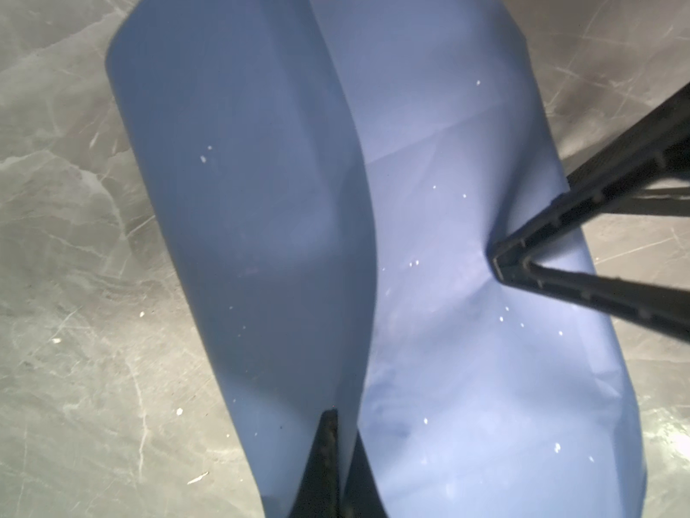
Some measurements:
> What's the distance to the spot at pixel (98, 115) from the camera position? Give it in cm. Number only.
20.0
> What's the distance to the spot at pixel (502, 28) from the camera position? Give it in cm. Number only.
11.2
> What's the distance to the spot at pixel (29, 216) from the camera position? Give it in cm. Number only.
20.6
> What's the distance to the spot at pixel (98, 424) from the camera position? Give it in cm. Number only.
21.8
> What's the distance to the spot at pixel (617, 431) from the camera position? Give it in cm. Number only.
12.3
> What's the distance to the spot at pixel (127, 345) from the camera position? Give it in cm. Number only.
21.2
